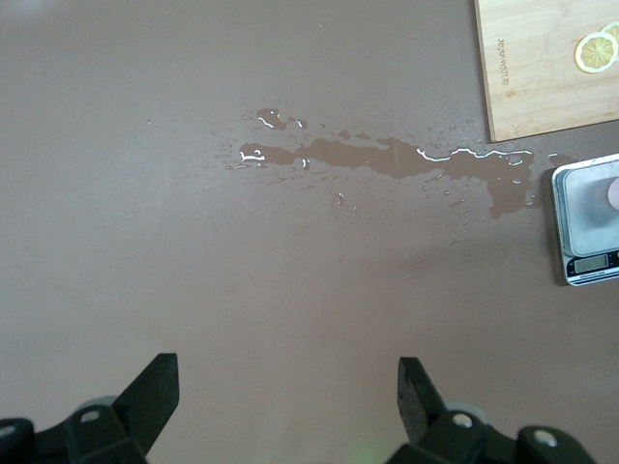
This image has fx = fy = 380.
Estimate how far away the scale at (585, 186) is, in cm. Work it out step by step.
Physical span ≈ 20.2 cm
Edges: (584, 162), (598, 281)
Span in the image = √((598 − 584)² + (281 − 162)²) = 120 px
Distance from the camera = focal length × physical span ÷ span in the image = 380 × 20.2 ÷ 120 = 64.0 cm
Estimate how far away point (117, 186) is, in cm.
62.4
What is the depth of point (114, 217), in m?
0.631
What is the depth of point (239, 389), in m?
0.675
